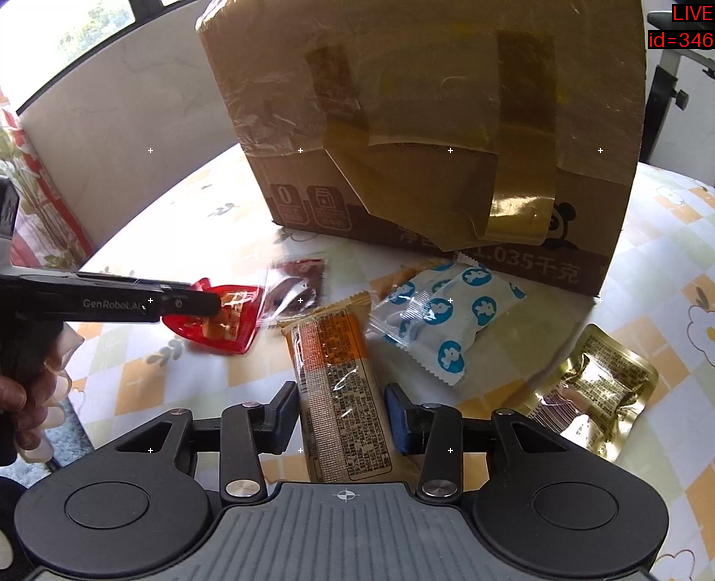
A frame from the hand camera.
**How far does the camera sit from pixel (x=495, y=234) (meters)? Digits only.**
0.143

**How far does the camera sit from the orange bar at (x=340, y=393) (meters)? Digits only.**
0.134

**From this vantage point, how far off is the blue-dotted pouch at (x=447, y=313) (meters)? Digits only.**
0.179

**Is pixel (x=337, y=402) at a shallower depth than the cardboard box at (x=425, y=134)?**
yep

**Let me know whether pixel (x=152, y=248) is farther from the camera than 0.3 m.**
yep

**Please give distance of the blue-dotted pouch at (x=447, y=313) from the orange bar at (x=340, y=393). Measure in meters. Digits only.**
0.081

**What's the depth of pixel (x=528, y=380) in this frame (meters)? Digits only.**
0.169

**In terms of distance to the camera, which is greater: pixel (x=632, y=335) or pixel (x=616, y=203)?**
pixel (x=632, y=335)

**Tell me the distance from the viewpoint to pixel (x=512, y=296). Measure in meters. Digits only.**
0.177

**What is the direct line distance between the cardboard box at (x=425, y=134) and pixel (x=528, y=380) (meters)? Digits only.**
0.155

